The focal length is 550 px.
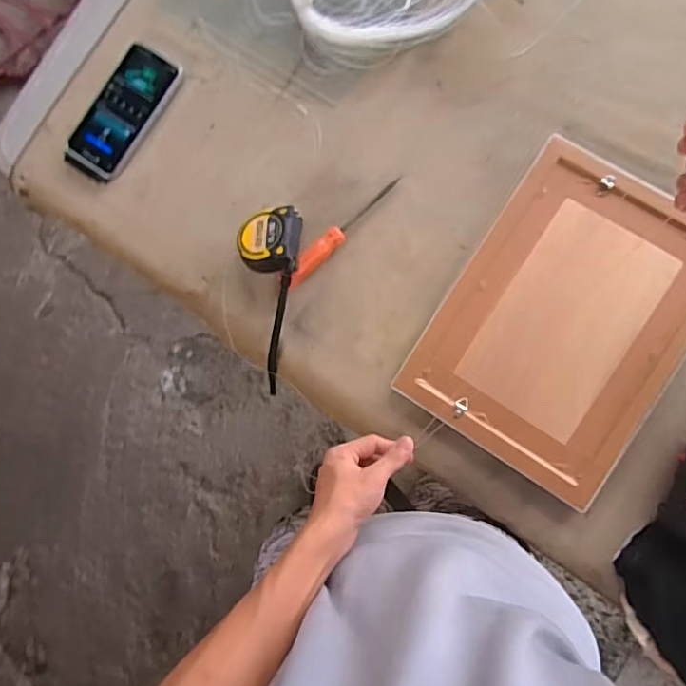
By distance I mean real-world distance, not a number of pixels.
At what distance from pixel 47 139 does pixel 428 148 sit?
460 mm

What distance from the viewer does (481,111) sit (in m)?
0.62

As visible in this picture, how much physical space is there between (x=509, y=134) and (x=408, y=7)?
0.615 ft

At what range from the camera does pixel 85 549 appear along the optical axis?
145.1 centimetres

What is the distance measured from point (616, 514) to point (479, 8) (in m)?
0.57

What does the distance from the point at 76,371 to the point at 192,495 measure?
18.71 inches

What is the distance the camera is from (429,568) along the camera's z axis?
0.40m

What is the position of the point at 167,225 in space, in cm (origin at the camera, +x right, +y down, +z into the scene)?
(-20.7, -13.8, 65.1)

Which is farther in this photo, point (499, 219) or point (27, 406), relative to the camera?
point (27, 406)

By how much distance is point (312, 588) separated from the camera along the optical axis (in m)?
0.43

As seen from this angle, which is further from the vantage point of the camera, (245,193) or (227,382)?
(227,382)

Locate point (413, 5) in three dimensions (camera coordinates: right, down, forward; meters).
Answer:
(0.080, -0.383, 0.632)

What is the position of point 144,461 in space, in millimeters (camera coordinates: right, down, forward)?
(-526, 315, 1454)

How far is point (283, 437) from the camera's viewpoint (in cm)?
140.3

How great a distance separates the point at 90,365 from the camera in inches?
58.92

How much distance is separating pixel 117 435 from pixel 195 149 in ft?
3.37

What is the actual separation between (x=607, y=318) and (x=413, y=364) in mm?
203

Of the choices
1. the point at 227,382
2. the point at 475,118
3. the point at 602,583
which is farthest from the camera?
the point at 227,382

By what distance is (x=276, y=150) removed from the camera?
0.65 m

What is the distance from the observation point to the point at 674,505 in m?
0.52

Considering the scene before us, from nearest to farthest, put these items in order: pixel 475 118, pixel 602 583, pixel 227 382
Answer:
pixel 602 583
pixel 475 118
pixel 227 382

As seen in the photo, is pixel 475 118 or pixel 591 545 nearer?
pixel 591 545

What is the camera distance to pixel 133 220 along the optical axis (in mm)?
660
